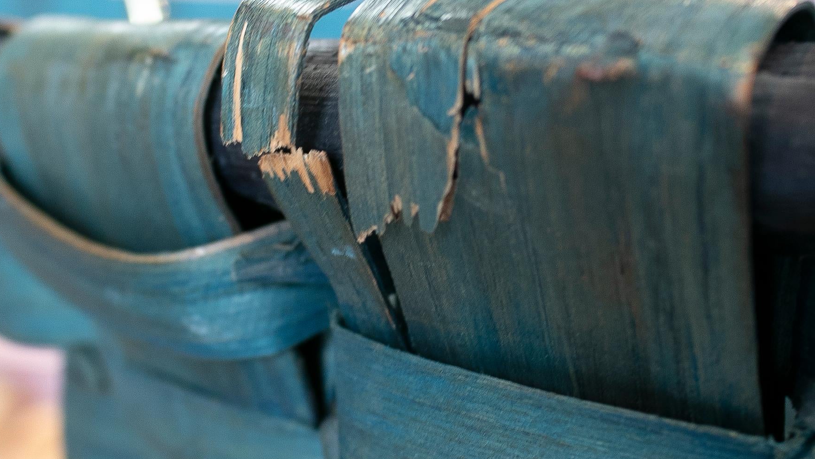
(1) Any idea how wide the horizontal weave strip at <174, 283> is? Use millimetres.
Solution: 16
